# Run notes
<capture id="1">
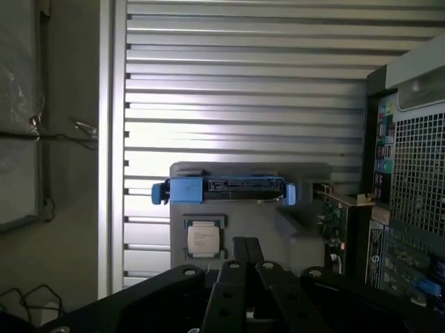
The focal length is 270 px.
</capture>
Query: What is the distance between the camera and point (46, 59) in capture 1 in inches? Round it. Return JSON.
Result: {"answer_in": 46}
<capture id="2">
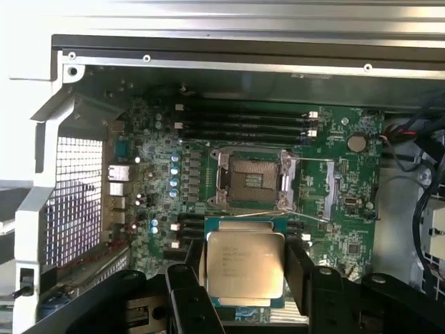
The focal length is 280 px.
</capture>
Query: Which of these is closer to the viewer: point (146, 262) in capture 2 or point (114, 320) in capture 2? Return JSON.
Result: {"answer": "point (114, 320) in capture 2"}
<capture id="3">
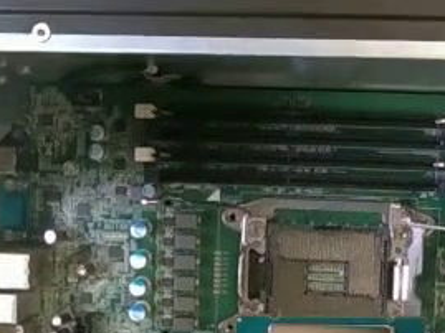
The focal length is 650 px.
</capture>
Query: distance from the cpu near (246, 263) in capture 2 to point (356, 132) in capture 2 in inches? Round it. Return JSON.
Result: {"answer_in": 10}
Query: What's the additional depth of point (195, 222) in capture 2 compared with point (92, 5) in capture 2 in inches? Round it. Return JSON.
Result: {"answer_in": 6}
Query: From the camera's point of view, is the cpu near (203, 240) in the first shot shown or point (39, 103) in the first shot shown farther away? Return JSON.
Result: {"answer": "point (39, 103) in the first shot shown"}
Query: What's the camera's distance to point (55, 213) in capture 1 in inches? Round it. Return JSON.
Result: {"answer_in": 48}
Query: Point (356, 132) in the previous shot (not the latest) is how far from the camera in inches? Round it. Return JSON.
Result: {"answer_in": 13}
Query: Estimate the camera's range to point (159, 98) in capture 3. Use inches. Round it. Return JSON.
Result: {"answer_in": 13}
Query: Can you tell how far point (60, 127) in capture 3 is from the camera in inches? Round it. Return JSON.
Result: {"answer_in": 13}
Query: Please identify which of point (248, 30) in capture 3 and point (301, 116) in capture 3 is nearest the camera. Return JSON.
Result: {"answer": "point (248, 30) in capture 3"}
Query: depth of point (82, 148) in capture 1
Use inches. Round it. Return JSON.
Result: {"answer_in": 47}
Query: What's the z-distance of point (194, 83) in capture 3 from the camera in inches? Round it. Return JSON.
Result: {"answer_in": 13}
